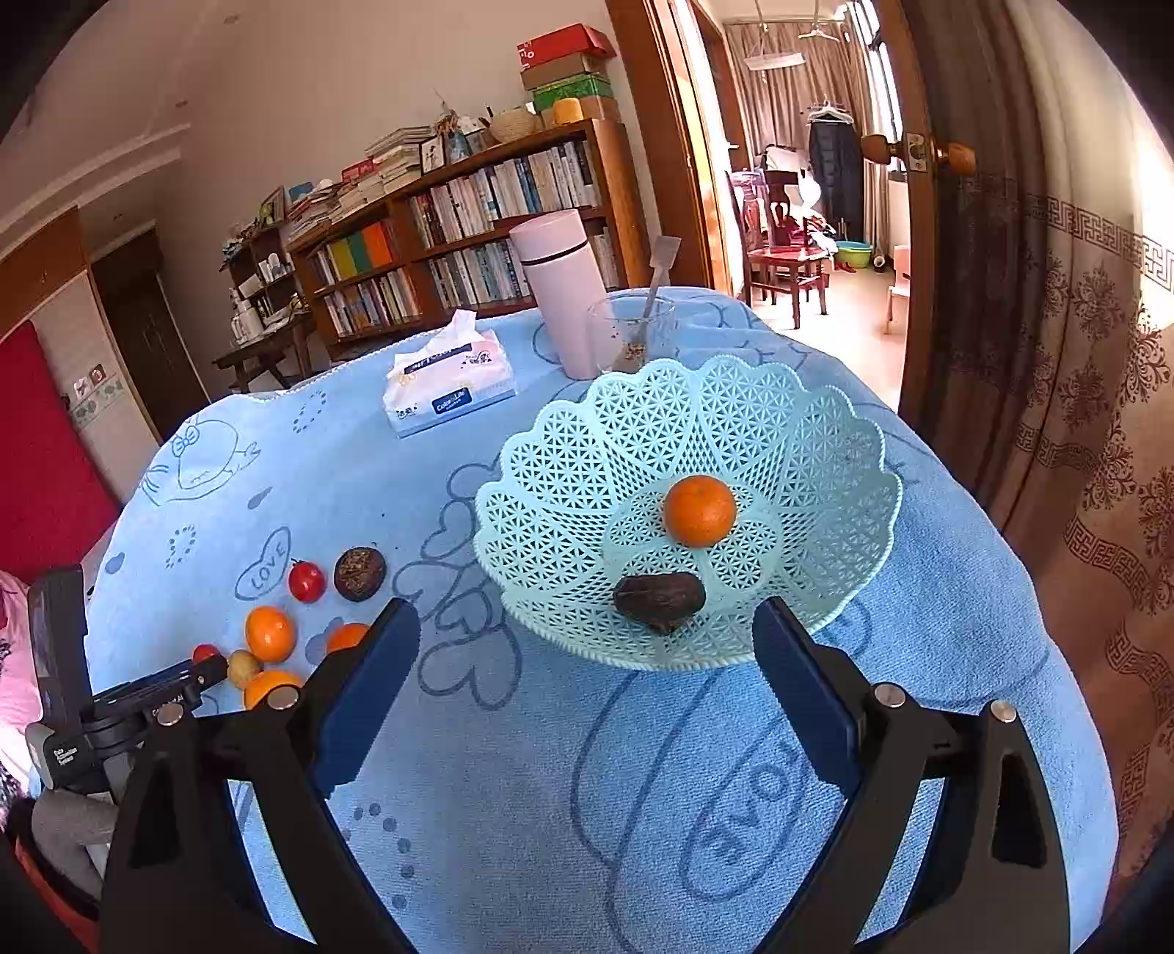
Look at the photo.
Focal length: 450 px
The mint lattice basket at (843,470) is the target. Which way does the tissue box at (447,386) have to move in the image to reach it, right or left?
Right.
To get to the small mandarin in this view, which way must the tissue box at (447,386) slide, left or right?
Right.
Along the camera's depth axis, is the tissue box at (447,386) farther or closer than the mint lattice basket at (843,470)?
Farther.
